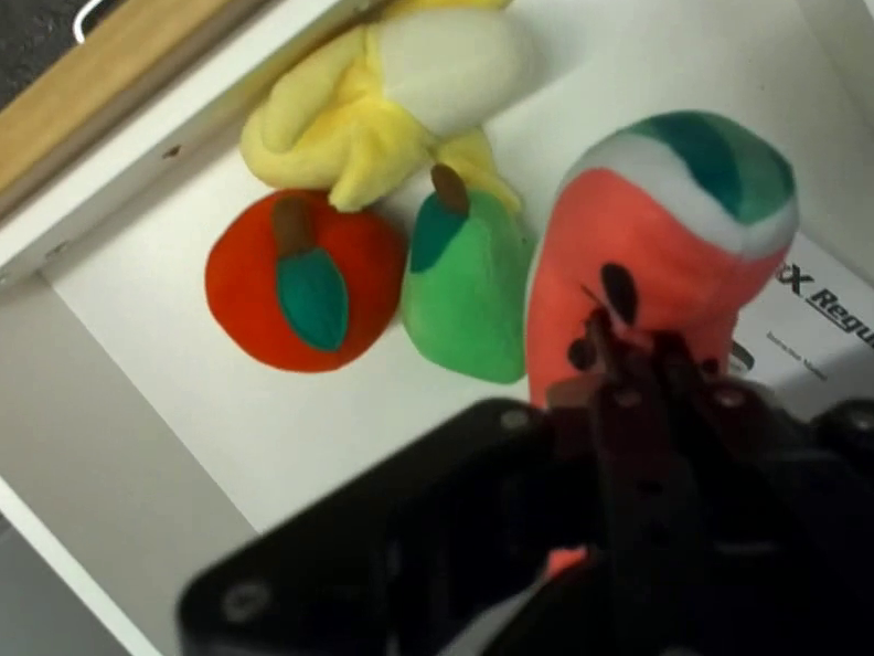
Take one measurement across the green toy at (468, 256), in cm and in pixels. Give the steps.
Actual size: about 7.6 cm
Opposite edges: (460, 373), (474, 189)
Size in pixels = sqrt((474 - 460)^2 + (373 - 189)^2) = 185 px
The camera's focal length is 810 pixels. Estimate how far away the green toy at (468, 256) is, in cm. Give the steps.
Depth = focal length * actual size / size in pixels = 810 * 7.6 / 185 = 33.3 cm
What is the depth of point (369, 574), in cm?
9.1
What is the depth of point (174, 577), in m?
0.402
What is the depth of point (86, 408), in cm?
41.4
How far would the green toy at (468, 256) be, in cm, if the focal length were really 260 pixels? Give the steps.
Depth = focal length * actual size / size in pixels = 260 * 7.6 / 185 = 10.7 cm
